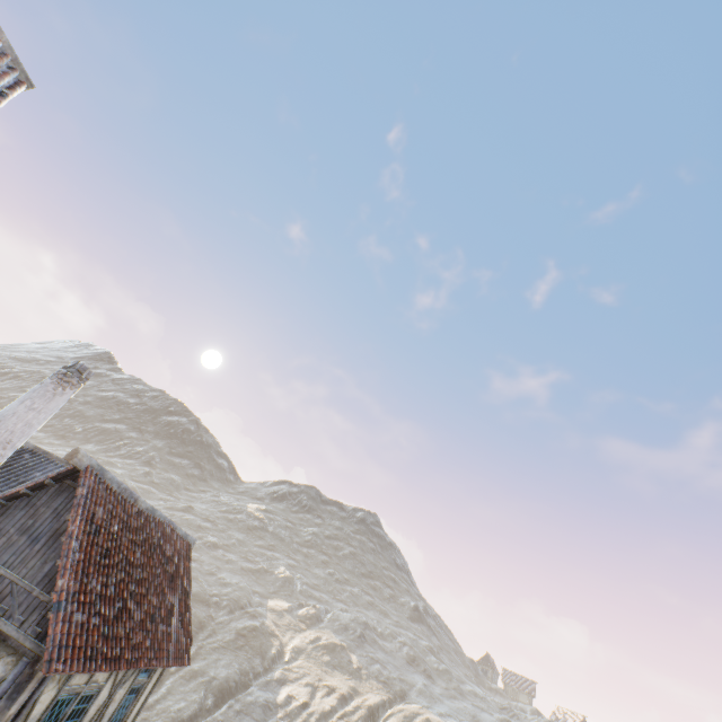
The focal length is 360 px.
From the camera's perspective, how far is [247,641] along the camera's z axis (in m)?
38.8

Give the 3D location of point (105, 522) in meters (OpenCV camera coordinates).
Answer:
(-6.15, 3.90, 8.70)

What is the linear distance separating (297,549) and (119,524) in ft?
262

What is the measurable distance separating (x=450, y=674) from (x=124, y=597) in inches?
2712

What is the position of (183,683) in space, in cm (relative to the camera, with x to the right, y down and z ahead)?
(-1477, 2678, 3002)

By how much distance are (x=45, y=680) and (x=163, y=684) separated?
32410 mm

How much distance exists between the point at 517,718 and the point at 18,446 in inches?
3014

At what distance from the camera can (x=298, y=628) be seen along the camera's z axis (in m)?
47.8

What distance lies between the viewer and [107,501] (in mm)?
8883

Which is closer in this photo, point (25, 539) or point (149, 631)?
point (25, 539)

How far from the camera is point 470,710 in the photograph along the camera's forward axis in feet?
159

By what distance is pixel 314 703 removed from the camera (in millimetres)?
34281

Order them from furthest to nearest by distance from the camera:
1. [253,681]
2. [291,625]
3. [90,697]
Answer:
1. [291,625]
2. [253,681]
3. [90,697]

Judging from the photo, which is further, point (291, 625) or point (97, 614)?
point (291, 625)

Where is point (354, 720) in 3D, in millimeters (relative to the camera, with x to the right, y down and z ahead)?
(-577, 33405, 33562)

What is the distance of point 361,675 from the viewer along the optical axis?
4303 centimetres

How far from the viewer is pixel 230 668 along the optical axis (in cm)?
3391

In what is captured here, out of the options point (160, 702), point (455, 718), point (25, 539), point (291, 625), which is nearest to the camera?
point (25, 539)

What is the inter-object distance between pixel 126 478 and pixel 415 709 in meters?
64.0

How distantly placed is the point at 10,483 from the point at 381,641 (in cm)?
6286

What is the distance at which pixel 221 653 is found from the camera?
35.2 meters

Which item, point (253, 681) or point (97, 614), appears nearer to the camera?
point (97, 614)

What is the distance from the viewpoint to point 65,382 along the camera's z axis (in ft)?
32.3
